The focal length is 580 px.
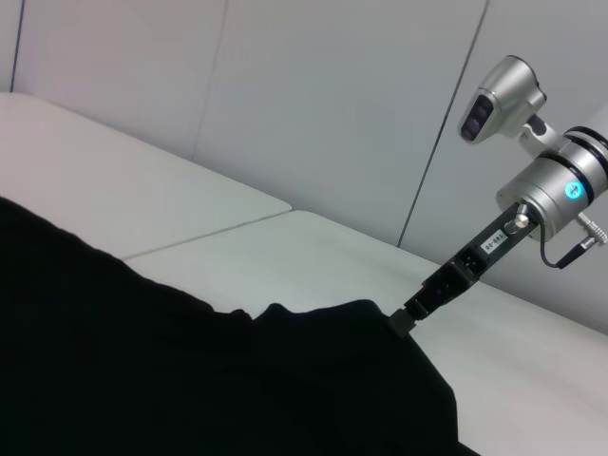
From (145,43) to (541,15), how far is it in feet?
1.978

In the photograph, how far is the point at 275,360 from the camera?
43.3 centimetres

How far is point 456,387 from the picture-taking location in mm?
502

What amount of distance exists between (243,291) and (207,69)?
0.502m

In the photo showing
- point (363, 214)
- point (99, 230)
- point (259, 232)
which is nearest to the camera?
point (99, 230)

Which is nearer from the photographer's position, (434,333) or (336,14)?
(434,333)

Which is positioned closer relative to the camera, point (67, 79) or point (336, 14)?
point (336, 14)

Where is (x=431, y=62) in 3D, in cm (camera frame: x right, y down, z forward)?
(18.6, -23.4, 80.5)

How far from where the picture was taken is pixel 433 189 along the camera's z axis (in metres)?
0.838

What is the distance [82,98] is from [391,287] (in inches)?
26.32

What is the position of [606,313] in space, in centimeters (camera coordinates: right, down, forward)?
(41.2, 10.9, 77.9)

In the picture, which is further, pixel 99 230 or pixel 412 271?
pixel 412 271

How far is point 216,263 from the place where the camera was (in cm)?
60.1

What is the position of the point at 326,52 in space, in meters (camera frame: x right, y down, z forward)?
(0.043, -0.263, 0.857)

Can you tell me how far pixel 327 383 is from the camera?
427mm

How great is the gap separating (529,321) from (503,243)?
289 mm

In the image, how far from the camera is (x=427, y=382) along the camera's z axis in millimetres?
468

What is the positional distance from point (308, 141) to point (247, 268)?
34.2cm

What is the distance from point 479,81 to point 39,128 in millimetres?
636

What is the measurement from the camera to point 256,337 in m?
0.460

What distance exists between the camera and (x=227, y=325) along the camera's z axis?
0.468 metres

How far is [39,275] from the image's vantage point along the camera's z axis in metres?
0.470

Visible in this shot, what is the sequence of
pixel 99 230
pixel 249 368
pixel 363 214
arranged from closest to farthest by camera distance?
pixel 249 368, pixel 99 230, pixel 363 214
